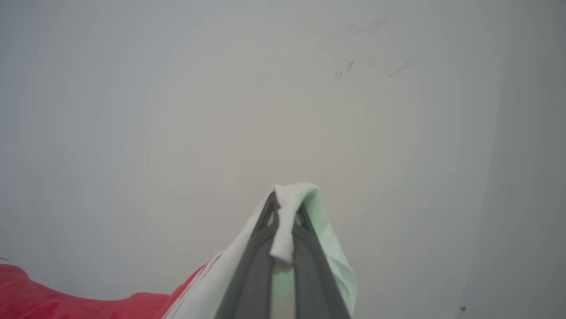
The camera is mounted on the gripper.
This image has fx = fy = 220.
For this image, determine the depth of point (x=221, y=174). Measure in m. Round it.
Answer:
0.43 m
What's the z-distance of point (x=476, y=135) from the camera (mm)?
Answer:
335 mm
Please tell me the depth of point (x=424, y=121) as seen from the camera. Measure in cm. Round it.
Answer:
34 cm
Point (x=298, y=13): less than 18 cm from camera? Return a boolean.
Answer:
false
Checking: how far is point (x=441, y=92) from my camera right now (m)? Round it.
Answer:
0.33 m
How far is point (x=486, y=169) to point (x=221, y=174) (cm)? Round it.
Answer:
46 cm
